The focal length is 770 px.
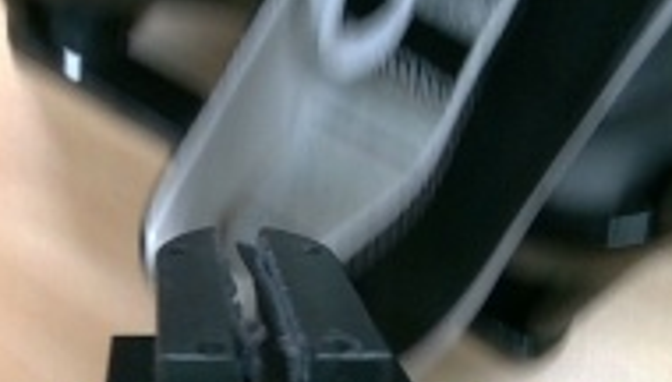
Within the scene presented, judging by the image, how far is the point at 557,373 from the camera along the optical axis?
0.304 m

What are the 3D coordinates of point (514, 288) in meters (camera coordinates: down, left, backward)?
(0.036, -0.062, -0.295)

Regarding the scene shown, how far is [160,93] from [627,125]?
19.1 centimetres

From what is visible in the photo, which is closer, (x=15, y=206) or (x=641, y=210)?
(x=641, y=210)

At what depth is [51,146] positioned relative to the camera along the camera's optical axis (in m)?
0.325

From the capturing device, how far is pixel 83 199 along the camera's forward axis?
12.38 inches

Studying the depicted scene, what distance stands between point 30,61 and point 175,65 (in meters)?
0.068

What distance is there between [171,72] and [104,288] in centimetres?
10.3

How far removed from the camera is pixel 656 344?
1.033 feet

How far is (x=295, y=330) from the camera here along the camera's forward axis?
0.080 metres

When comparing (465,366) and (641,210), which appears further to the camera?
(465,366)

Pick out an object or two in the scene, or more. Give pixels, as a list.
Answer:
- shoe [412, 146]

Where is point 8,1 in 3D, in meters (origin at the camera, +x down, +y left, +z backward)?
(-0.083, 0.141, -0.316)

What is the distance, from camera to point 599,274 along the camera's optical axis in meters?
0.233

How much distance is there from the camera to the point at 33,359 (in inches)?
11.00

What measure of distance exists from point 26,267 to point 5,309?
0.020 meters

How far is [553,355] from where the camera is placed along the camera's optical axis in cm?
30.7
